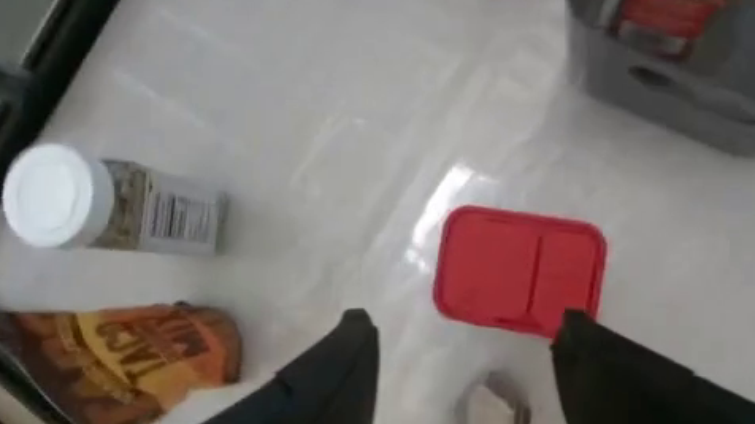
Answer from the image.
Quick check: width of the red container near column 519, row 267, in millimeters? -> About 63 mm.
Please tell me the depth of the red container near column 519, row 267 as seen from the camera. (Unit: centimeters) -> About 20.0 cm.
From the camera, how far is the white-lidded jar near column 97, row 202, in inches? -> About 8.8 in.
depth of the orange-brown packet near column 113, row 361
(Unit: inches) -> About 9.5 in.
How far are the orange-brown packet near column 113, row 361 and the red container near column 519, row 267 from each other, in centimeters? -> About 19.3 cm.
